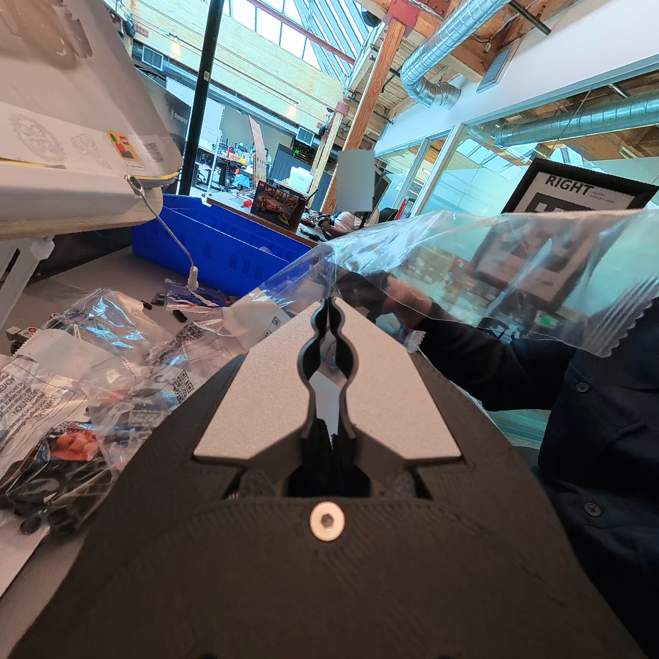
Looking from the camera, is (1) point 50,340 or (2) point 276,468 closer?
(2) point 276,468

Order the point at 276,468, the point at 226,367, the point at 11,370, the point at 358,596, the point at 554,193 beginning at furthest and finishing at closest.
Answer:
the point at 554,193, the point at 11,370, the point at 226,367, the point at 276,468, the point at 358,596

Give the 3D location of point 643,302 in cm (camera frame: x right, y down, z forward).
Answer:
(11.7, -1.0, 10.3)

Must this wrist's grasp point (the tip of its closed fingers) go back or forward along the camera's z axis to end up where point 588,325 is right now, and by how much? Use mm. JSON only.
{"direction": "back", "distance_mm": 46}

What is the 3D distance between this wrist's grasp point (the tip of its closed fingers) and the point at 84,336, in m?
0.245

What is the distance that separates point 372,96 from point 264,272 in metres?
4.140

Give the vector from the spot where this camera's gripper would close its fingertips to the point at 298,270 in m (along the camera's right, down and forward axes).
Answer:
(-0.021, -0.023, 0.031)

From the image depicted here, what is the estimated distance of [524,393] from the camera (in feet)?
1.486

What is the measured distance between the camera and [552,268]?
10.8 cm

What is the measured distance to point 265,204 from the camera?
1657 millimetres

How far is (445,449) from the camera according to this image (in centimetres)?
6.5

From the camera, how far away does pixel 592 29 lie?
217.9 cm

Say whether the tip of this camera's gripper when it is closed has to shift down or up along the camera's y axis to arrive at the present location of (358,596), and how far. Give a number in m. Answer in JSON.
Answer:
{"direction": "down", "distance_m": 0.055}

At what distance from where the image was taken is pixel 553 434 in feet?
1.293

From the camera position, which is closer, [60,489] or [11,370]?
[60,489]

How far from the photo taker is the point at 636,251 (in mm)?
94

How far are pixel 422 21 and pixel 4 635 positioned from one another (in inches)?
193.07

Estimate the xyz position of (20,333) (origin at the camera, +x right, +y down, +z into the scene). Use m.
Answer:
(-0.255, 0.003, 0.228)

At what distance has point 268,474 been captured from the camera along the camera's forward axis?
6.7 cm

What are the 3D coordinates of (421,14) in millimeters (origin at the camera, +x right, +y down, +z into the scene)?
(1046, -3574, 3138)

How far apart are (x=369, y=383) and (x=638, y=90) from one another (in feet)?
14.380

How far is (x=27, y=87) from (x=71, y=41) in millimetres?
65

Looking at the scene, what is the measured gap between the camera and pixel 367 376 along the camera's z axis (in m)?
0.085

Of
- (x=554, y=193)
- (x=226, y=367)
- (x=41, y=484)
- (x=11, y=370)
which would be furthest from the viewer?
(x=554, y=193)

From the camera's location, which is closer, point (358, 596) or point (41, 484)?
point (358, 596)

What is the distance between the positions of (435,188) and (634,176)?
2.027 metres

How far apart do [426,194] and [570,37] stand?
1.823 meters
